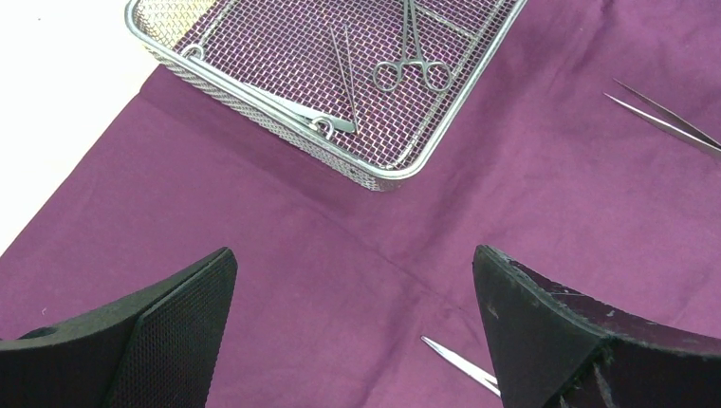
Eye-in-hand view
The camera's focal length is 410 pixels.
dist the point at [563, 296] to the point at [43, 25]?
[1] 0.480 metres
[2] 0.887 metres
[1] 0.480 metres

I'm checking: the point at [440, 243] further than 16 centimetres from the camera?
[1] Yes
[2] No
[1] Yes

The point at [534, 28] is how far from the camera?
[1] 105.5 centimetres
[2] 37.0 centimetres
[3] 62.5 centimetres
[2] 37.0 centimetres

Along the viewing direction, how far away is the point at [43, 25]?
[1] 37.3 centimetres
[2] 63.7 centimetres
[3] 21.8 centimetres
[1] 37.3 centimetres

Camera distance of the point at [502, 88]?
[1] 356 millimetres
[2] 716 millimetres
[1] 356 millimetres

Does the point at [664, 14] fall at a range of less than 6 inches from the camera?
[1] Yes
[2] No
[2] No

